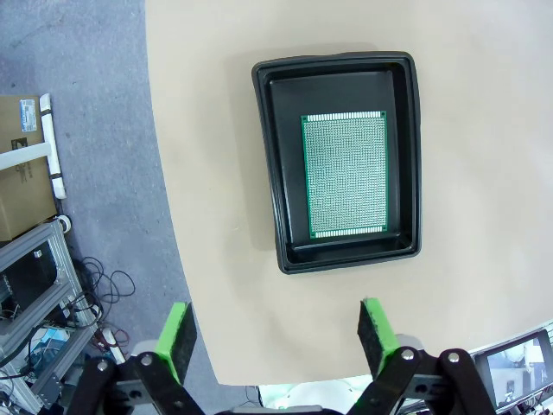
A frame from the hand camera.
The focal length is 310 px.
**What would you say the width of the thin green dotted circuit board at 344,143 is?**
7.9 cm

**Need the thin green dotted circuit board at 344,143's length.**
11.9 cm

